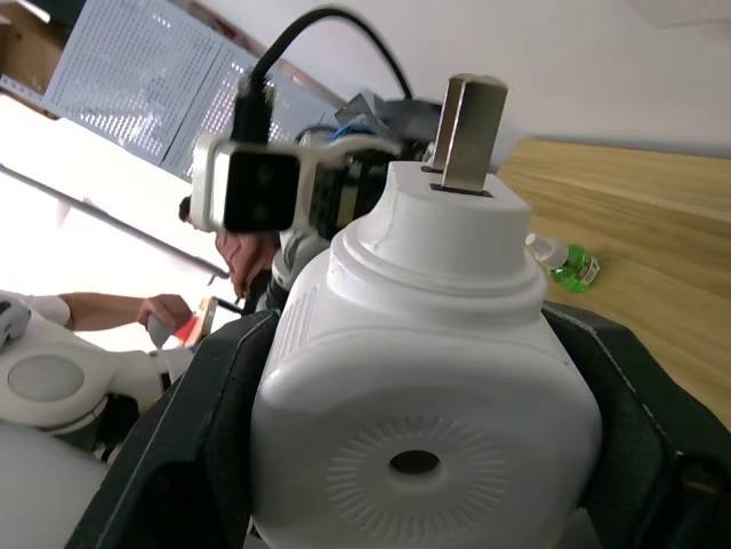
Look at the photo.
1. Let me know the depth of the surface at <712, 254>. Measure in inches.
14.6 inches.
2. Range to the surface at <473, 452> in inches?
2.8 inches.
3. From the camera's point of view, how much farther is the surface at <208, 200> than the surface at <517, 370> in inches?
5.2 inches.
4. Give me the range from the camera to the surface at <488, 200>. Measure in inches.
2.7 inches.
